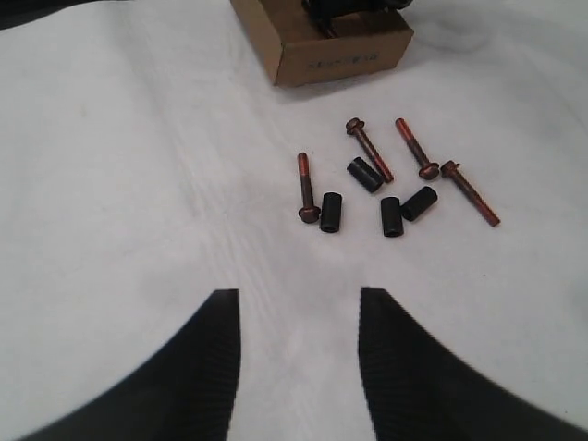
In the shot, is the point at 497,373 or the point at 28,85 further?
the point at 28,85

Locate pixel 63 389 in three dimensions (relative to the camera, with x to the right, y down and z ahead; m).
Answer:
(-0.165, 0.121, 0.336)

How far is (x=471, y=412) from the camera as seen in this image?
0.066m

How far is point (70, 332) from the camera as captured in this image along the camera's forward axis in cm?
35.2

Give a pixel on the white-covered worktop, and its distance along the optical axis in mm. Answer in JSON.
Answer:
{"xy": [110, 184], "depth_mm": 407}

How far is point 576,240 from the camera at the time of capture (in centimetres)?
42.3

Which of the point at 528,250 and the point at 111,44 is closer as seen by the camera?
the point at 528,250

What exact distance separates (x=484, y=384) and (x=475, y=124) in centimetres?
44.4

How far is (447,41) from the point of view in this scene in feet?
1.697

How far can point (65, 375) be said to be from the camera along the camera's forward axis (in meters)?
0.340

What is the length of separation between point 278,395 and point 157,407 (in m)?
0.296

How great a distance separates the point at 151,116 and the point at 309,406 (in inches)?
11.71

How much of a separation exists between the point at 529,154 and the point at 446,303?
0.618 feet

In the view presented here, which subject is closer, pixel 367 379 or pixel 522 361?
pixel 367 379

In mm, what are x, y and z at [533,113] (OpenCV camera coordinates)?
(254, -114, 483)

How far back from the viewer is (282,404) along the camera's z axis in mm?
344

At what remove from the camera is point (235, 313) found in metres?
0.109

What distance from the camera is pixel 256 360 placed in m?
0.355
